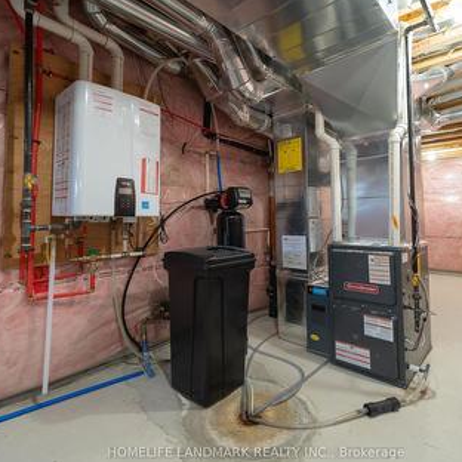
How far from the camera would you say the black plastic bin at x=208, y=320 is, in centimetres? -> 167 centimetres
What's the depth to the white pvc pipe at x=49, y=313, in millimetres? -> 1707 millimetres
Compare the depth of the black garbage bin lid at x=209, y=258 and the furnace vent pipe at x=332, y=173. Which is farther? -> the furnace vent pipe
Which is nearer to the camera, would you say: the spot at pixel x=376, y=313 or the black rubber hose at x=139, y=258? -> the spot at pixel x=376, y=313
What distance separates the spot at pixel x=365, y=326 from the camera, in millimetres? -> 1952 millimetres
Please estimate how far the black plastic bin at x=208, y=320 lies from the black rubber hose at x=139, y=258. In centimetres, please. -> 82 centimetres
